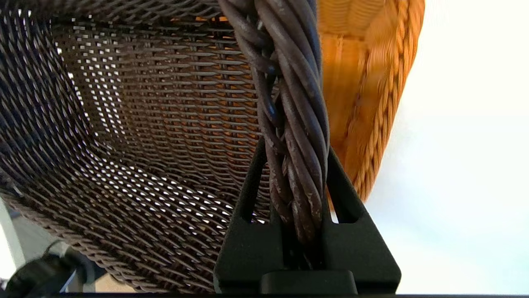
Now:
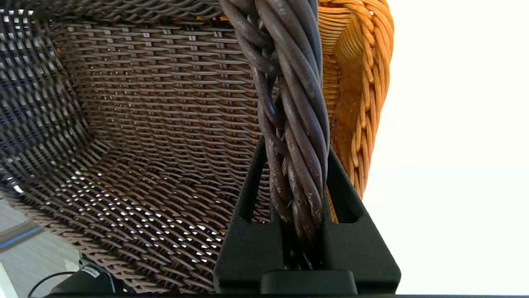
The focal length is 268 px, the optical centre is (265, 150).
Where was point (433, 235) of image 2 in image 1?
[433, 218]
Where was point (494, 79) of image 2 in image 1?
[499, 76]
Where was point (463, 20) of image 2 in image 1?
[475, 22]
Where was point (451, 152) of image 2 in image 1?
[456, 141]
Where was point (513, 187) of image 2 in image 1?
[509, 176]
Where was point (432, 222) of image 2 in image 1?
[433, 206]
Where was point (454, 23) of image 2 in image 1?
[467, 25]
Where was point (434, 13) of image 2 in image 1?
[450, 15]
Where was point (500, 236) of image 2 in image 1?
[494, 221]
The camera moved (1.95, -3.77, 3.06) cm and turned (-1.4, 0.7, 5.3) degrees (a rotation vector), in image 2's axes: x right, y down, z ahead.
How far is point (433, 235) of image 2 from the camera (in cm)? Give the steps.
Match in image 1: (433, 218)
Lens distortion: small
With the camera's turn undone = (433, 218) rotated by (1.4, -0.7, -5.3) degrees = (433, 195)
Disparity in y = 195 − 235 = -40 px
Pixels from centre = 195 − 150 = 45 px
Depth = (focal length × move down − pixels from centre × move ahead) / disparity = (268 × (-3.77) − 45 × 3.06) / (-40) = (-1010.36 − 137.7) / (-40) = -1148.06 / (-40) = 28.7 cm
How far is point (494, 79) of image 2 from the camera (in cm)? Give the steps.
Match in image 1: (499, 76)
Lens distortion: small
With the camera's turn undone = (499, 76) rotated by (1.4, -0.7, -5.3) degrees = (487, 49)
Disparity in y = 49 − 79 = -30 px
Pixels from centre = 49 − 150 = -101 px
Depth = (focal length × move down − pixels from centre × move ahead) / disparity = (268 × (-3.77) − (-101) × 3.06) / (-30) = (-1010.36 − (-309.06)) / (-30) = -701.3 / (-30) = 23.4 cm
